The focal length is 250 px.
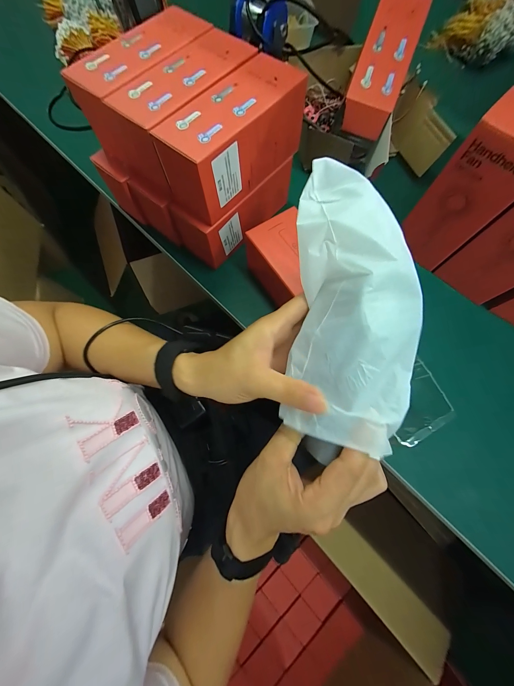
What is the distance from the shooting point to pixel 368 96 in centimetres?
37.6

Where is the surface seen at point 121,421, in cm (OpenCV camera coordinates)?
(-11.8, 6.9, 21.8)

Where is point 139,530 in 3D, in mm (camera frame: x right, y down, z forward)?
(-91, 144, 192)

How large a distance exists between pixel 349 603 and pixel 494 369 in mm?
716

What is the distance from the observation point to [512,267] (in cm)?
31.6

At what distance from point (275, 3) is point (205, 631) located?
31.87 inches

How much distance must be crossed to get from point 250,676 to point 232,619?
73.8 cm

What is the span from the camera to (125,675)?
16.1 cm

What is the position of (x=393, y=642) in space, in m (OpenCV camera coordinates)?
(0.330, 0.726, 0.605)

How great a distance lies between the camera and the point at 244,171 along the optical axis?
0.310m

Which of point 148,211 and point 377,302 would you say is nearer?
point 377,302

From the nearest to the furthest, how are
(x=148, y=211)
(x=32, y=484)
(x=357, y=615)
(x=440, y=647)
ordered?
1. (x=32, y=484)
2. (x=148, y=211)
3. (x=440, y=647)
4. (x=357, y=615)

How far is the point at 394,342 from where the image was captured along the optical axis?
0.173 metres

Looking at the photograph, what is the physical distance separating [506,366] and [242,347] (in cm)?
56.5

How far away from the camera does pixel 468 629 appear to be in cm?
50.9

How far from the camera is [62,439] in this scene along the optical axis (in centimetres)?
17.9

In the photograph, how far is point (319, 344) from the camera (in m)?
0.187

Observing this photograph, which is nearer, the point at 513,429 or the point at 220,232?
the point at 220,232

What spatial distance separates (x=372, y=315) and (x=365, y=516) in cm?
86.8

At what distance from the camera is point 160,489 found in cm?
22.4

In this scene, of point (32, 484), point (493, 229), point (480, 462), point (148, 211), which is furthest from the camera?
point (480, 462)

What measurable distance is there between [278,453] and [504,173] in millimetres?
366

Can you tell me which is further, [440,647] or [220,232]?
[440,647]
